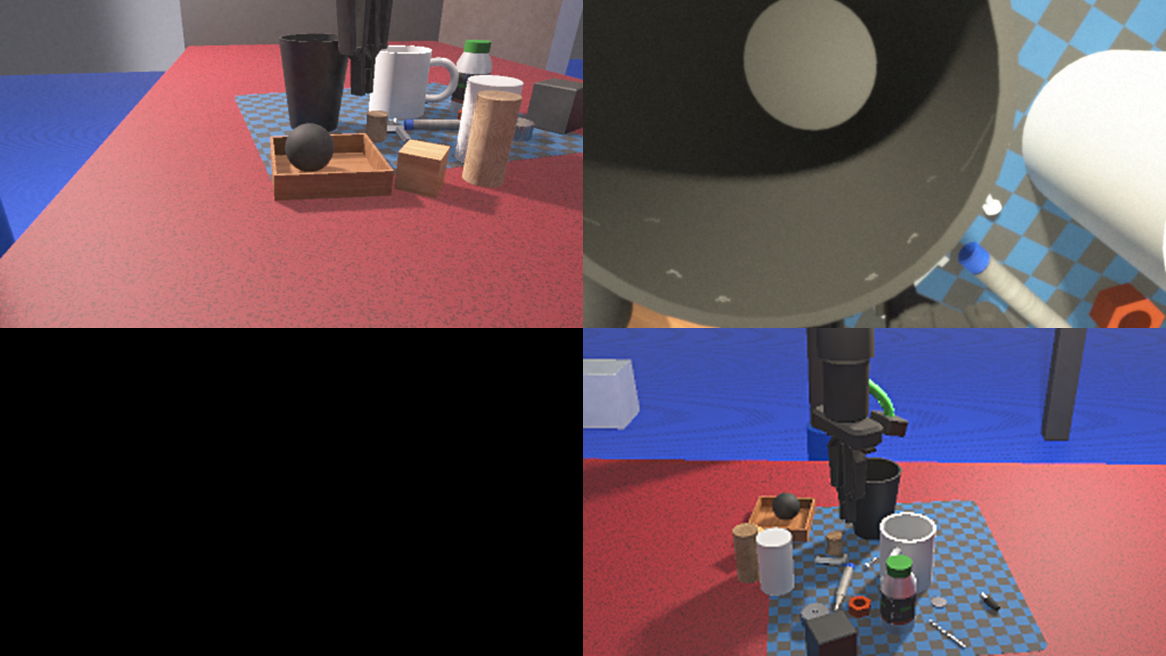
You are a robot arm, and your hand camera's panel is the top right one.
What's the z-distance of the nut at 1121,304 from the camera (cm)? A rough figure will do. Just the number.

19

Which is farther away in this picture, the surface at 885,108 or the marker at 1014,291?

marker at 1014,291

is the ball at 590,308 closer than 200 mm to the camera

Yes.

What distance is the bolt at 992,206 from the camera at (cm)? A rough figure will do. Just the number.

17

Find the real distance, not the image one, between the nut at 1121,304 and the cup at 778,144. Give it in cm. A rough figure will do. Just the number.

17

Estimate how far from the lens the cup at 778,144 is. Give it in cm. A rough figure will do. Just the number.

14

